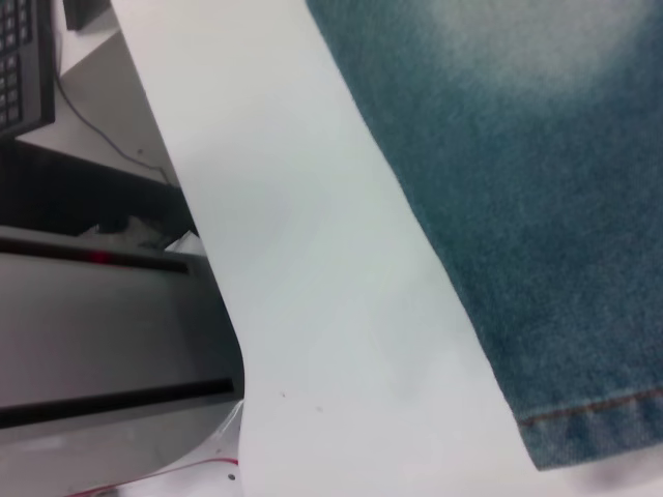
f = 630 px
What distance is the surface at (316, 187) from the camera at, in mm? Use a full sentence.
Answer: The surface at (316, 187) has a depth from the camera of 265 mm.
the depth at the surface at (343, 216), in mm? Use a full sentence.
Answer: From the viewpoint of this photo, the surface at (343, 216) is 257 mm away.
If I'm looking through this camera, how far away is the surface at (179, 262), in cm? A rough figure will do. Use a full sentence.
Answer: The surface at (179, 262) appears at a camera distance of 70 cm.
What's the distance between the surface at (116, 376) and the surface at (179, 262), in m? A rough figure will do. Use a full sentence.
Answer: In the real scene, the surface at (116, 376) and the surface at (179, 262) are separated by 0.19 m, point to point.
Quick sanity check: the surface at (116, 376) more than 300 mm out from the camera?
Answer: Yes
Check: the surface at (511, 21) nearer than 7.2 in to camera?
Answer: No
